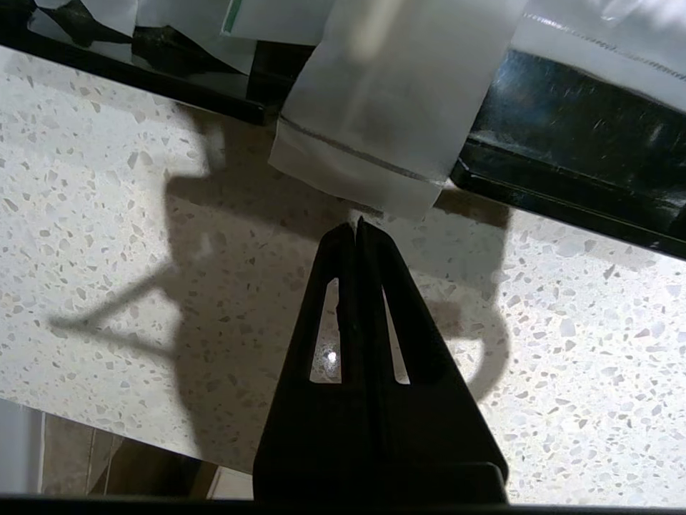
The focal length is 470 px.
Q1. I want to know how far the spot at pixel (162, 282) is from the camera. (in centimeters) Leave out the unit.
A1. 17.2

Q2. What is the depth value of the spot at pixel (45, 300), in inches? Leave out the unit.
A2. 7.0

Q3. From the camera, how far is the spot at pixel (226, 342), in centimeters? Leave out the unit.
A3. 18.0

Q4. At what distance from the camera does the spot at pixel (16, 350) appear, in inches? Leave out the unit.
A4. 7.4

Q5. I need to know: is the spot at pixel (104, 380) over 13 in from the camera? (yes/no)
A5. no

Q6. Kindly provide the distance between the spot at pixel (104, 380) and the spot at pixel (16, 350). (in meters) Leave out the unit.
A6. 0.039

